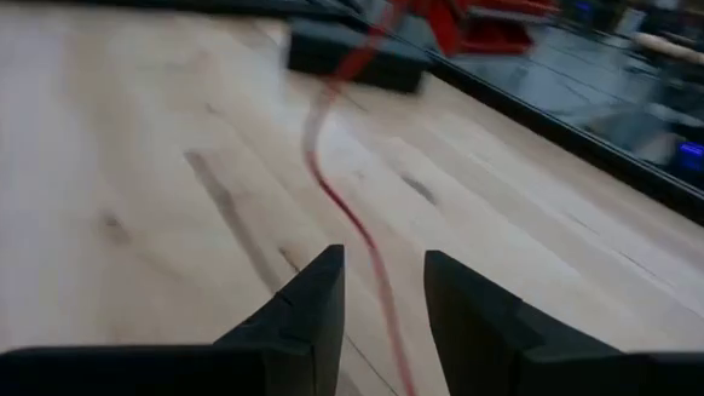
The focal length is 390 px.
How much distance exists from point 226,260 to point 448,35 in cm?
314.0

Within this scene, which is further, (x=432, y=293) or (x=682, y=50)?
(x=682, y=50)

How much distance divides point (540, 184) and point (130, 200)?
30.3 cm

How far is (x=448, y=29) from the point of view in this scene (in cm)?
294.5

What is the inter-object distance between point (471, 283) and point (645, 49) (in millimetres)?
2433

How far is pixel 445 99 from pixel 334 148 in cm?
21.1

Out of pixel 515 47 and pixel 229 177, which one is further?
pixel 515 47

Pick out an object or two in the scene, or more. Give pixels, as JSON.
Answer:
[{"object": "thin red strand", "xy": [365, 236]}]

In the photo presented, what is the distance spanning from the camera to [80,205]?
193 mm

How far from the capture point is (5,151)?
211 mm

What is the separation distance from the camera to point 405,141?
0.339 meters

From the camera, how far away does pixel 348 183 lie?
0.263 metres

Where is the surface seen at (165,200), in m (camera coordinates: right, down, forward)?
(-0.100, 0.001, 0.209)

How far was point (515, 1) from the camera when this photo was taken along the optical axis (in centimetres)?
295.9

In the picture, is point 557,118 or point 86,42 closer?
point 86,42

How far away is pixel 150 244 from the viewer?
0.183 meters

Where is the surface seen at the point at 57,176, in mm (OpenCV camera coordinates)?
(-157, -12, 206)

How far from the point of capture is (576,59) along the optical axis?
13.401 ft
